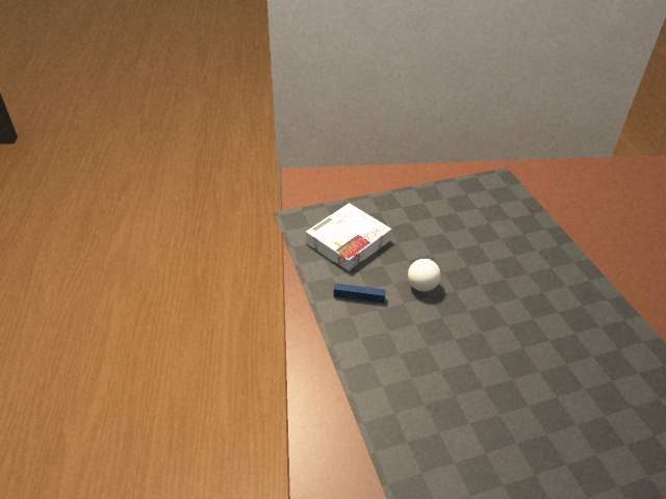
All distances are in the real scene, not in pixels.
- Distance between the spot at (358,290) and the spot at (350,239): 0.083m
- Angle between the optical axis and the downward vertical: 47°
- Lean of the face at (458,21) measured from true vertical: 0°
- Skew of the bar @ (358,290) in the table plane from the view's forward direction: 81°
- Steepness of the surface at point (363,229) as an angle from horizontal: 0°
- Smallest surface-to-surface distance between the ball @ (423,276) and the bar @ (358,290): 0.032m
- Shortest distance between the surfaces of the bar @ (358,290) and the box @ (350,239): 0.034m
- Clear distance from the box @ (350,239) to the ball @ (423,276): 0.063m
